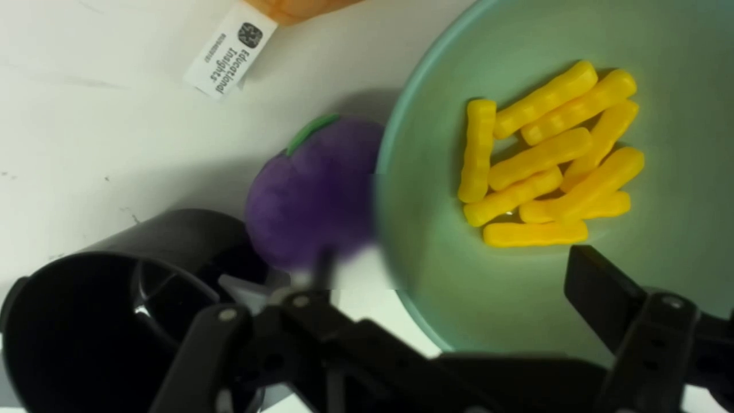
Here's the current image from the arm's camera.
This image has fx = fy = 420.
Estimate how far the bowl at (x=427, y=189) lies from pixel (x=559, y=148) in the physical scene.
6.9 centimetres

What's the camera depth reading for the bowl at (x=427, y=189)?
21.1 centimetres

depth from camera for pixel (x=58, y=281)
18.8 centimetres

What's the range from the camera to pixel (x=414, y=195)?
19.8 centimetres

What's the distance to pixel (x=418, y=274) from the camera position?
19.3 centimetres

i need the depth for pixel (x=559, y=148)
21.0 centimetres

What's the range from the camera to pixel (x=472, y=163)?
21.4 centimetres

